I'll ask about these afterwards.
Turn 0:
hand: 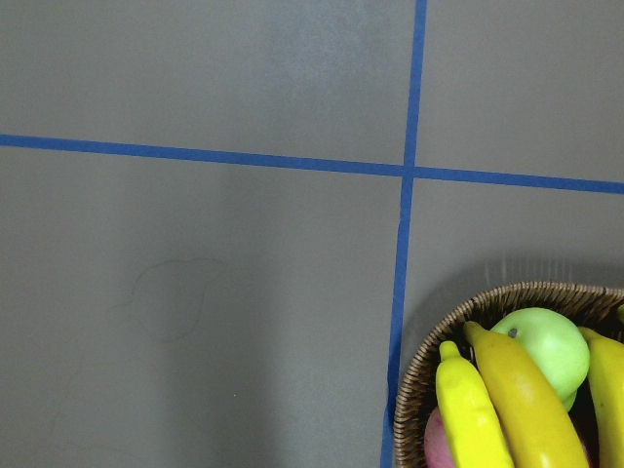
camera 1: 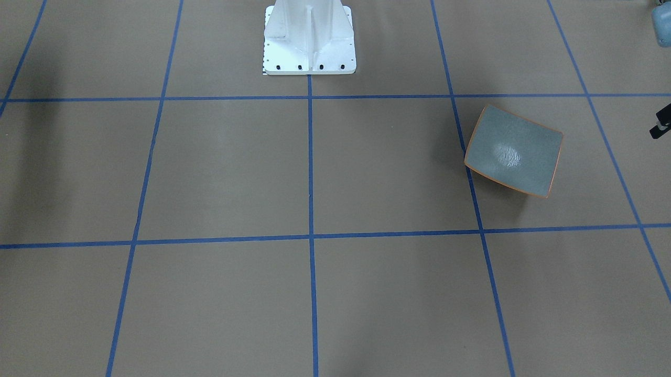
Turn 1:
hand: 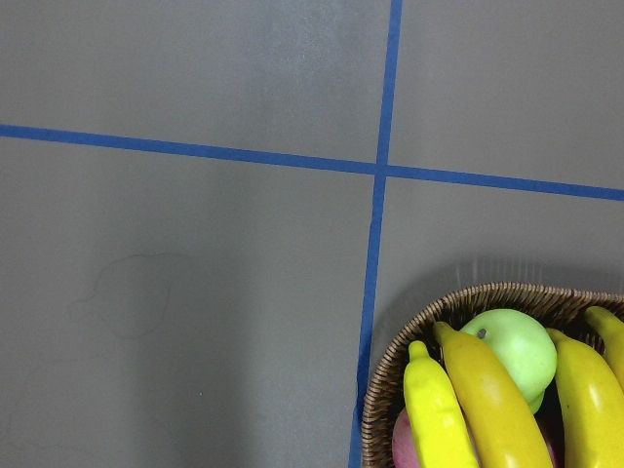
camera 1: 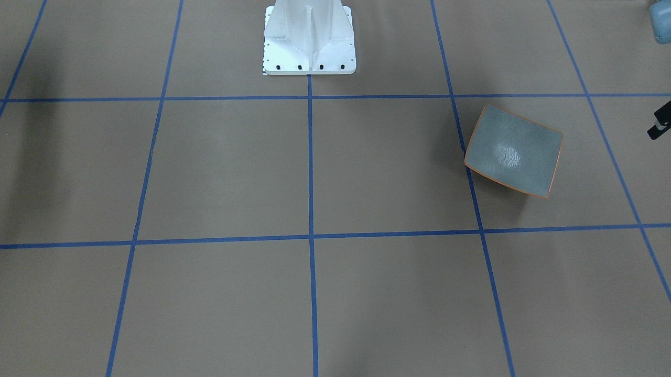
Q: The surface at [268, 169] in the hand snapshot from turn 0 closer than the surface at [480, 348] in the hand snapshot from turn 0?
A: No.
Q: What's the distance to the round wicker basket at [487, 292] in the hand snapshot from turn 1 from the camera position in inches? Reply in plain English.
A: The round wicker basket at [487, 292] in the hand snapshot from turn 1 sits about 13.5 in away.
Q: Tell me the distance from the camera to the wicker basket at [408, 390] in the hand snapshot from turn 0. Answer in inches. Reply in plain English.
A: 12.9 in.
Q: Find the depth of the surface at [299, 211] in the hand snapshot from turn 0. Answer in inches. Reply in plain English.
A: 15.5 in from the camera.
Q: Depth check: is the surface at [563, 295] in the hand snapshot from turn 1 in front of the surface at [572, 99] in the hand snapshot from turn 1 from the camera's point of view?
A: Yes.
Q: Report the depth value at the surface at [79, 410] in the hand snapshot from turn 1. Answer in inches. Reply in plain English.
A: 14.5 in or so.
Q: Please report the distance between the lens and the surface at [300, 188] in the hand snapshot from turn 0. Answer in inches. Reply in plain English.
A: About 15.6 in from the camera.
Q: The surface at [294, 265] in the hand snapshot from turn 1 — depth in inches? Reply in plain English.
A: About 15.1 in from the camera.
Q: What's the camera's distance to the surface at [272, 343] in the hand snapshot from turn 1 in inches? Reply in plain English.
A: Approximately 14.9 in.
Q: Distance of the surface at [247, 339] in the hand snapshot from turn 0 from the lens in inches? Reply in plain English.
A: That's 15.2 in.
